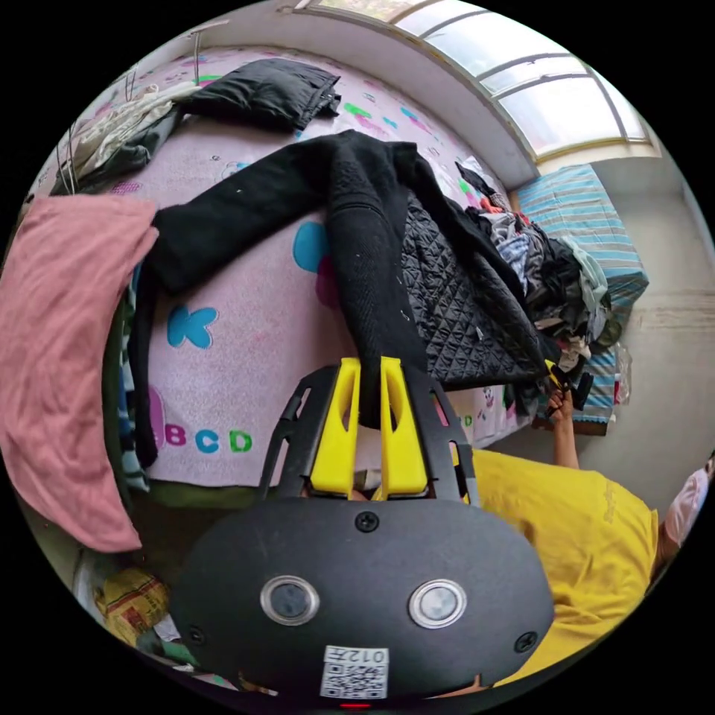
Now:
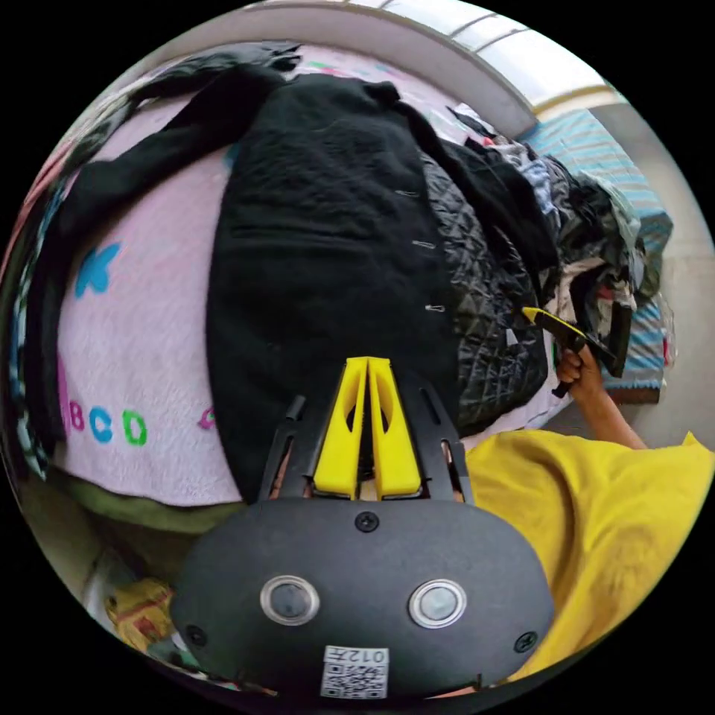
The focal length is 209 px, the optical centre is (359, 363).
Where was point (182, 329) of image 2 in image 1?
[281, 384]
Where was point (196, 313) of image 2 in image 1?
[290, 374]
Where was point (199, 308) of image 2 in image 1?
[291, 372]
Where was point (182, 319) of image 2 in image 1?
[280, 377]
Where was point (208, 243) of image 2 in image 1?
[294, 327]
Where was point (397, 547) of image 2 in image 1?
on the gripper
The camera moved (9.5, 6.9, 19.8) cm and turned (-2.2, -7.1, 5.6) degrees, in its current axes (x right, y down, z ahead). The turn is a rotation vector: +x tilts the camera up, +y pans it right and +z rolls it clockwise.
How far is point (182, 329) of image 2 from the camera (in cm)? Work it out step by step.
Same point in image 1: (281, 384)
Lens distortion: too large to triangulate
Estimated depth: about 16.8 cm
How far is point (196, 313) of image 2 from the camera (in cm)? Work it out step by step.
Same point in image 1: (290, 374)
Lens distortion: too large to triangulate
Estimated depth: about 17.6 cm
